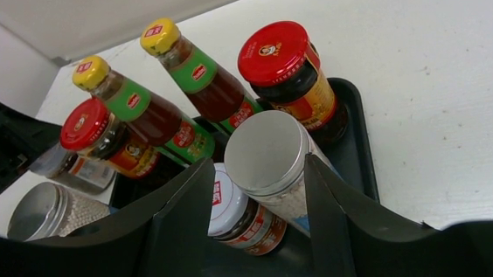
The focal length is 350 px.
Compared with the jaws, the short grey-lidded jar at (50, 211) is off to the left.
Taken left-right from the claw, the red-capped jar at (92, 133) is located 0.178 meters to the left.
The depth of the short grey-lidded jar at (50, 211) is 0.289 meters.
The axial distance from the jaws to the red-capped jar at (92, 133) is 0.137 meters.
